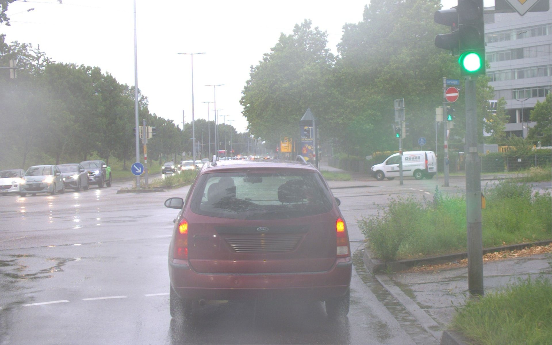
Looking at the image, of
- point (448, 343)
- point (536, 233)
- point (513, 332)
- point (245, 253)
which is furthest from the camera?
point (536, 233)

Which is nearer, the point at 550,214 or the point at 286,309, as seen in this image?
the point at 286,309

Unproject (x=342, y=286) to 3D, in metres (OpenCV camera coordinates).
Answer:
(0.57, 0.97, 8.14)

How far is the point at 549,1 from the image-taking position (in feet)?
33.5

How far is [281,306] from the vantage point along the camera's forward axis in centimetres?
816

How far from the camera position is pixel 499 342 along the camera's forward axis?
6905mm

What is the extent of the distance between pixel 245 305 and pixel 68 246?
9317 mm

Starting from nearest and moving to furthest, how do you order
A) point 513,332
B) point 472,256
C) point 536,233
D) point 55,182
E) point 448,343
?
point 513,332
point 448,343
point 472,256
point 536,233
point 55,182

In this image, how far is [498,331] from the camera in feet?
23.3

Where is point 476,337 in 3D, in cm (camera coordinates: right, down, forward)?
(146, 121, 712)

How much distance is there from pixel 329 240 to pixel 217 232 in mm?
935

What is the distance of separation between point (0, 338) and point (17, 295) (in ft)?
8.70

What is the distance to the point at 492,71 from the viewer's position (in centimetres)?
1023

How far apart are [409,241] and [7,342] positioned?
19.3 feet

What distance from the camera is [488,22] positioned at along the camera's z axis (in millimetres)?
10341

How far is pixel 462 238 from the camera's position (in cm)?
1328

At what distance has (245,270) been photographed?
813cm

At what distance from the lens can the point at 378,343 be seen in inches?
316

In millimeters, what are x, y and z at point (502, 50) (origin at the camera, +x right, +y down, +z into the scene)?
(2400, -1239, 10359)

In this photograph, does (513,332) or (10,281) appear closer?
(513,332)

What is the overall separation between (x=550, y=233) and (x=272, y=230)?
23.5 ft

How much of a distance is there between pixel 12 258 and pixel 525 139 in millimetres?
59785

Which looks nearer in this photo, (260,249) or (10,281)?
(260,249)
